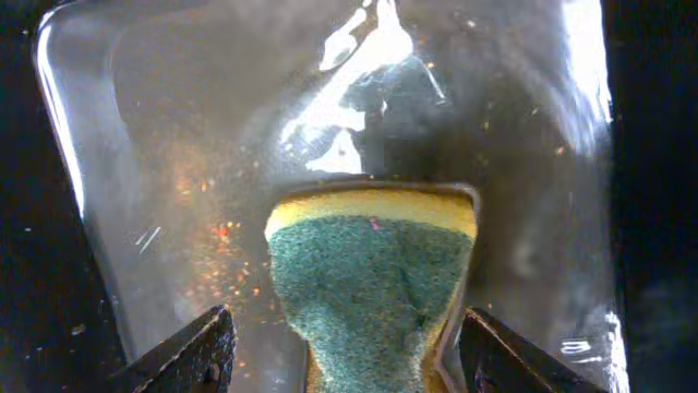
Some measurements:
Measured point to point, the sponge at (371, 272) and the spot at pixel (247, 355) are 70 millimeters apart.
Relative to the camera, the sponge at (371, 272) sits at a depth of 88 millimeters.
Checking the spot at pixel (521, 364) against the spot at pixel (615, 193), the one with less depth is the spot at pixel (521, 364).
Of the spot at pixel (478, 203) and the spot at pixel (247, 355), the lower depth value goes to the spot at pixel (478, 203).
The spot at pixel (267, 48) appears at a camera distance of 110 millimeters.
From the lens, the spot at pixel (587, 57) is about 97 millimeters away.
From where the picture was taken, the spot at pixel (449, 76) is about 103 millimeters away.
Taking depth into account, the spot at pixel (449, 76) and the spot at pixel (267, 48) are 56 millimeters apart.
